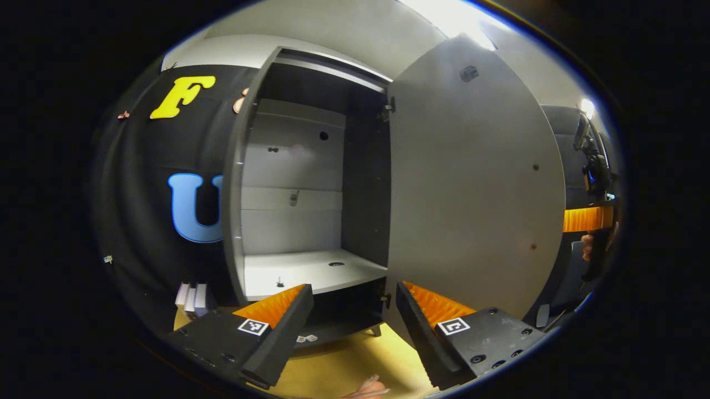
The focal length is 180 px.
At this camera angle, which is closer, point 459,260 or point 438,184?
point 459,260

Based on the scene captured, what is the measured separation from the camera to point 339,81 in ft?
1.240

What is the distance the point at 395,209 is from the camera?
1.366ft

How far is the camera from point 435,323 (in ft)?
0.237

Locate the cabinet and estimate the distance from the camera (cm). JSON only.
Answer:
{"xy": [310, 167], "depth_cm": 59.8}

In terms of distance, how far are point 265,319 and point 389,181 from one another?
0.421 metres

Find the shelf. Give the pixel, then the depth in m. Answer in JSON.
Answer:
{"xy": [310, 271], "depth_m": 0.422}

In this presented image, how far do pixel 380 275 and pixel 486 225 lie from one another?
295 millimetres

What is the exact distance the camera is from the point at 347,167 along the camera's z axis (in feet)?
2.070

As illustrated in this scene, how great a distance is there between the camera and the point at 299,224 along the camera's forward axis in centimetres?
58.1

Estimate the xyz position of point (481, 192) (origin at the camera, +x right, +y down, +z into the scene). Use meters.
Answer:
(0.217, -0.020, 0.243)

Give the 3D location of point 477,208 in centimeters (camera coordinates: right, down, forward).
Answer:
(21.3, 1.1, 24.8)

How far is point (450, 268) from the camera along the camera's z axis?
0.931 ft

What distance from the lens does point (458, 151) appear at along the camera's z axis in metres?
0.275

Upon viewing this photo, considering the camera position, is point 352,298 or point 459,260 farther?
point 352,298

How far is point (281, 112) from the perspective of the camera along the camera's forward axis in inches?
20.47

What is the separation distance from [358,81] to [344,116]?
28.4cm

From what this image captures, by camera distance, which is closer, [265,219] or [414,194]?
[414,194]

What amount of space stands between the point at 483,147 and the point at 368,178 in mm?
346
